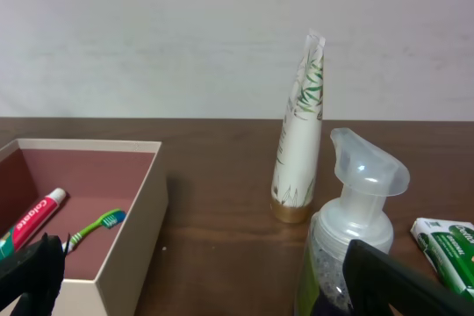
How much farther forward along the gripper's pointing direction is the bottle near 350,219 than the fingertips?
~60 mm
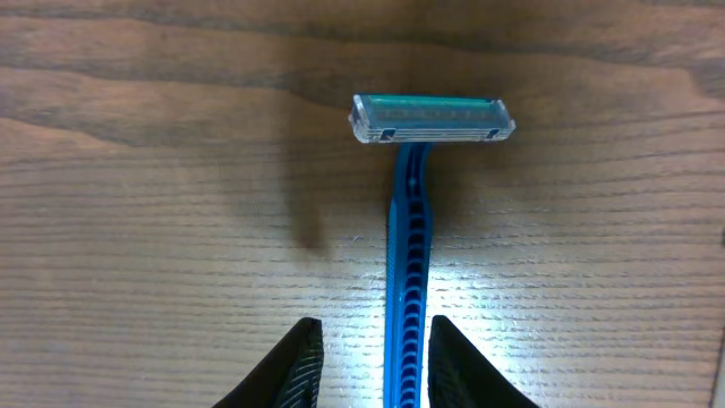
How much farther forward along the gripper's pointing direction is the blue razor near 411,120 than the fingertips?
~14 mm
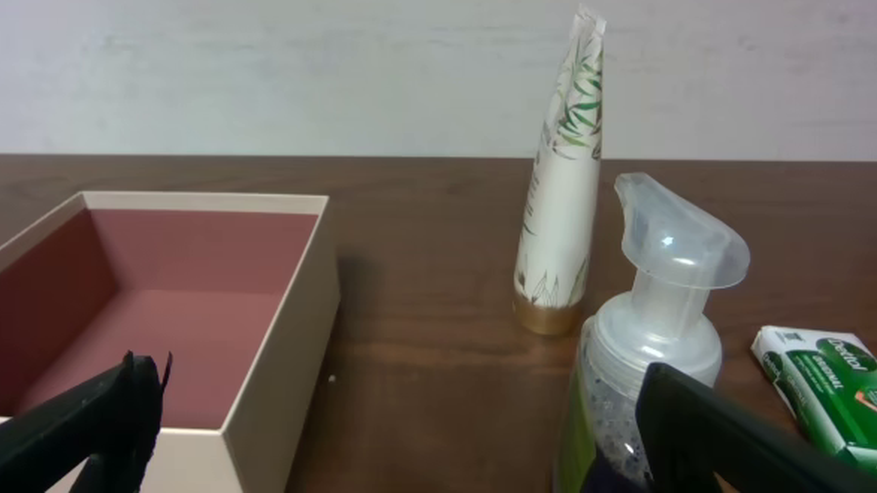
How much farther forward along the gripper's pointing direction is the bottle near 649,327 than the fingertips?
~60 mm
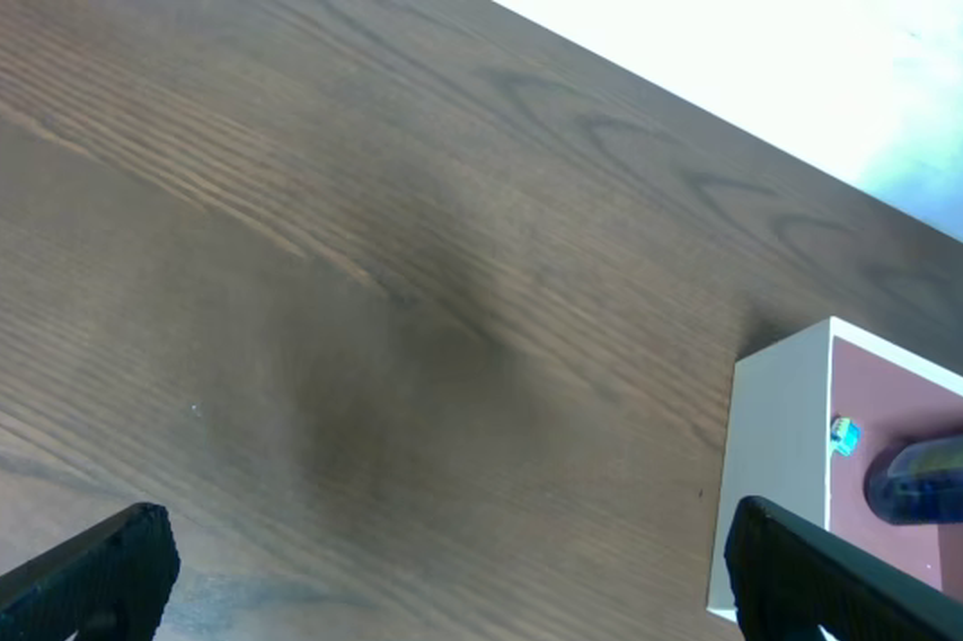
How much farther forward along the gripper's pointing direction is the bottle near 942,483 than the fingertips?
~216 mm
